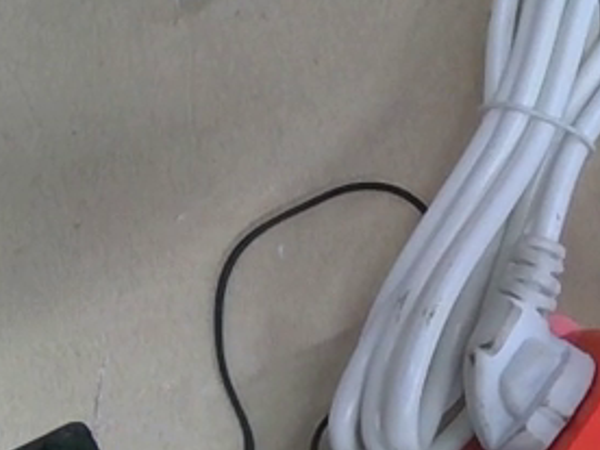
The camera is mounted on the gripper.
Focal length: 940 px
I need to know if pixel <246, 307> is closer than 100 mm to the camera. Nope.
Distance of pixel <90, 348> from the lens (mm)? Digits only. 243
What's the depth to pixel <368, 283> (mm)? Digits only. 264
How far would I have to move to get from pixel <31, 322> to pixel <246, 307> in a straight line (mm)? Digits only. 53
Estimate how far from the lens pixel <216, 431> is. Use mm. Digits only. 253
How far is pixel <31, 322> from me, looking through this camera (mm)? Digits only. 239
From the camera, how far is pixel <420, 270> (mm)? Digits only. 223
